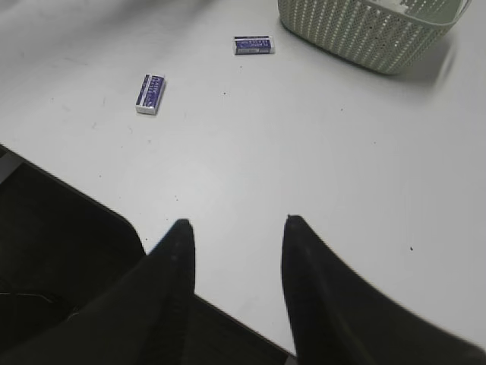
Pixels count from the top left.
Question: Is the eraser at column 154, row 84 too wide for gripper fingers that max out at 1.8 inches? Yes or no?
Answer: No

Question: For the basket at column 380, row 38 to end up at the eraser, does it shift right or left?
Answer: Left

